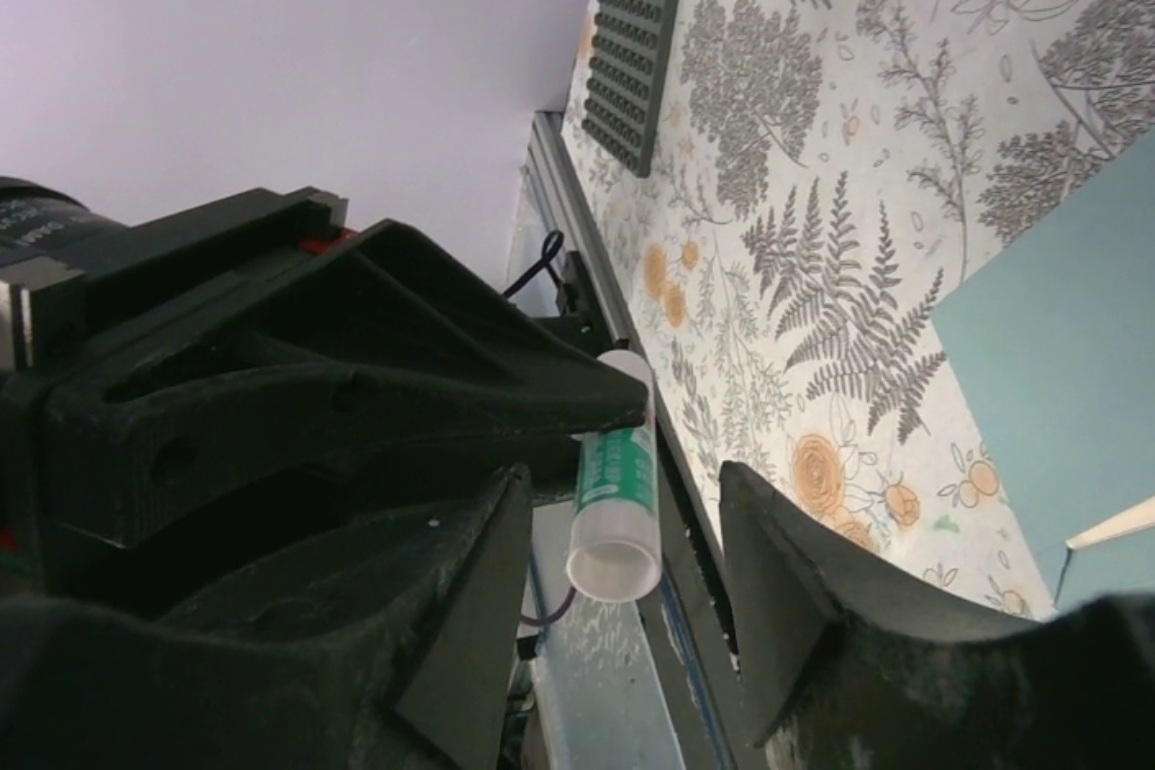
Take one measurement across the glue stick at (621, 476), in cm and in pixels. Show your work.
Physical size ≈ 1.8 cm
Opposite edges: (579, 476), (656, 476)
Apparent size = 656 − 579 = 77 px
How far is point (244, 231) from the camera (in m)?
0.14
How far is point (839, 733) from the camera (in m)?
0.07
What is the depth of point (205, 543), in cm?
13.2
